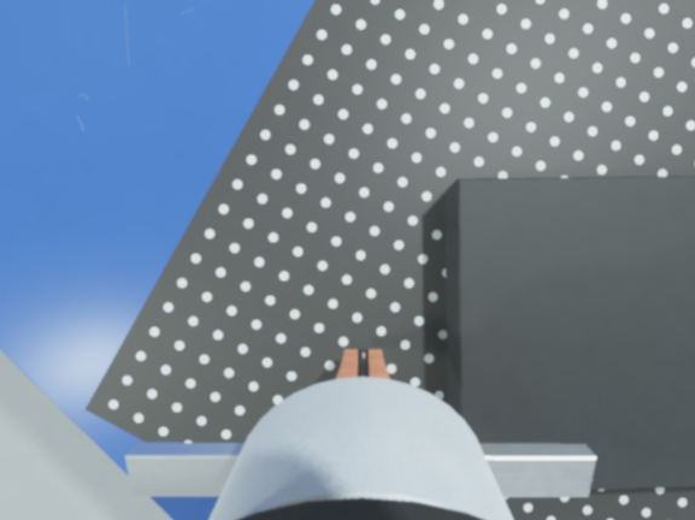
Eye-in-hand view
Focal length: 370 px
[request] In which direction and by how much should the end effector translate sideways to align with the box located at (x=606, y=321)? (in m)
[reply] Right by 0.106 m.
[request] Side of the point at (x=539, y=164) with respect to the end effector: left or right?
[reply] Right.
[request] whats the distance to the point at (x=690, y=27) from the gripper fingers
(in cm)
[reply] 22.7 cm.
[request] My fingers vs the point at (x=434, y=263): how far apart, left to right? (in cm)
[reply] Right by 3.5 cm.
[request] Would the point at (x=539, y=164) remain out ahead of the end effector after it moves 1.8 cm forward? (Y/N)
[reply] Y.
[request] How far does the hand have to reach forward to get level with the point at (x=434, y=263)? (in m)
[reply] 0.022 m.
